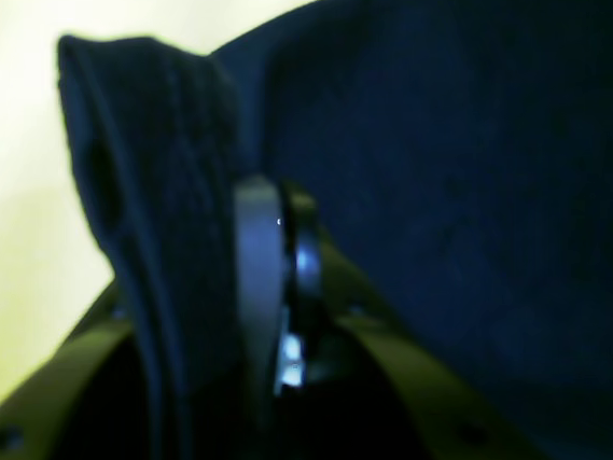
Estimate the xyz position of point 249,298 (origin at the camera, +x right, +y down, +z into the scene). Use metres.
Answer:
(-0.010, 0.012, 0.102)

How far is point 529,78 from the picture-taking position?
0.790 feet

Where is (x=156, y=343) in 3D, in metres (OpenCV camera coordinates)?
(-0.024, 0.018, 0.090)

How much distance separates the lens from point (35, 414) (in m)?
0.069

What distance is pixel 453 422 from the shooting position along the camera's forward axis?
0.238 feet

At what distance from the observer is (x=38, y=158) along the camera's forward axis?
13.1 centimetres

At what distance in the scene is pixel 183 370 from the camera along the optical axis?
3.53 inches

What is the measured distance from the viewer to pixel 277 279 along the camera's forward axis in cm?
10.3

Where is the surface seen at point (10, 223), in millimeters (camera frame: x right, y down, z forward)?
(-67, -1, 125)

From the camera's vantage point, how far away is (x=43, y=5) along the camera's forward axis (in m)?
0.138

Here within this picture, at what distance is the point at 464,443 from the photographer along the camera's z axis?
6.9 centimetres

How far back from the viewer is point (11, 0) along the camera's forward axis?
13.5 centimetres
